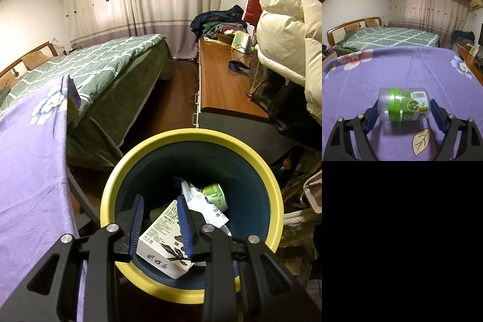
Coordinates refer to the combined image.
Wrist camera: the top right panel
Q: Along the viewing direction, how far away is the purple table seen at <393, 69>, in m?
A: roughly 0.214 meters
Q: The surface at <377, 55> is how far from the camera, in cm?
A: roughly 25.6 centimeters
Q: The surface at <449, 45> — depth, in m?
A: roughly 2.080 meters
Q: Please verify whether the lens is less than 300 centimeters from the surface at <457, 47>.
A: yes
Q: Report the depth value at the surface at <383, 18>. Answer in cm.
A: roughly 194.7 centimeters
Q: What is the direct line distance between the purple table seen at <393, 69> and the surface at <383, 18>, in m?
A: roughly 2.814 meters
